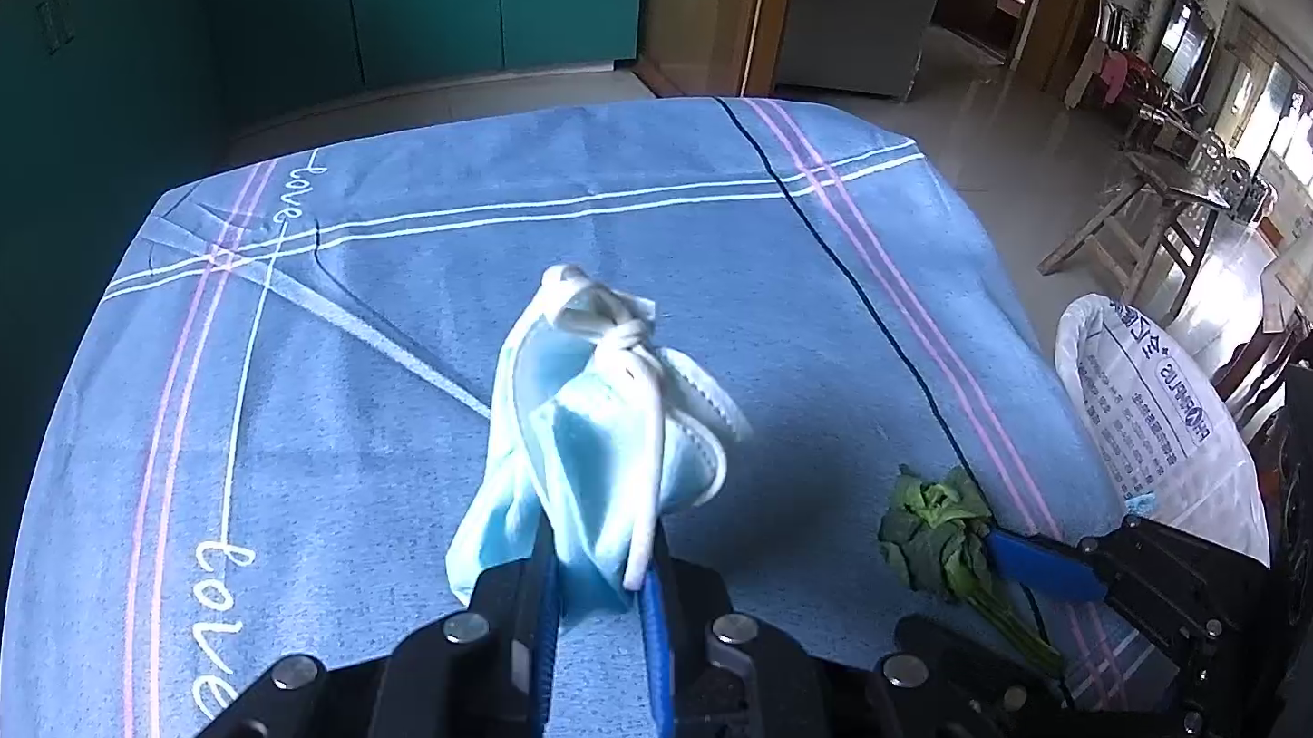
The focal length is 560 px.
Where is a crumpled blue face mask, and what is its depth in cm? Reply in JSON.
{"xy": [601, 428], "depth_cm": 10.0}
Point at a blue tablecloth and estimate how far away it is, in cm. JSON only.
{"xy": [329, 383], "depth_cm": 20.5}
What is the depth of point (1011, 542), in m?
0.14
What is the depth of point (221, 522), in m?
0.16
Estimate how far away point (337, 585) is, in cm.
15.7
